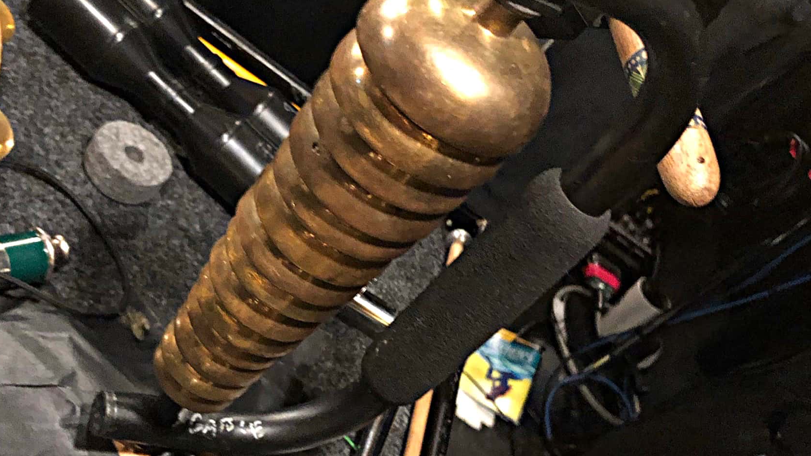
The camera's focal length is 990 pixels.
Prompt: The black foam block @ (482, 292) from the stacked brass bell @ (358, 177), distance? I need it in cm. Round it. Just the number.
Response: 10

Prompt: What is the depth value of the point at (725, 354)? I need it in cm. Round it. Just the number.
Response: 93

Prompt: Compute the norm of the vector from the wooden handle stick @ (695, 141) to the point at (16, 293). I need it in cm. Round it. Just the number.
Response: 49

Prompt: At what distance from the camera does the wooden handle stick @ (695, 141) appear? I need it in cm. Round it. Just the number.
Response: 57

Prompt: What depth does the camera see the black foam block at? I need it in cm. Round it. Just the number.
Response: 50

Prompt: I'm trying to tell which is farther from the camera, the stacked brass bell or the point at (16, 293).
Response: point at (16, 293)

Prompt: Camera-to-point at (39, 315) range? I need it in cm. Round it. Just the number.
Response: 75

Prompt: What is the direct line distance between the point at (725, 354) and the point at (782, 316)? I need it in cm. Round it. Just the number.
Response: 7

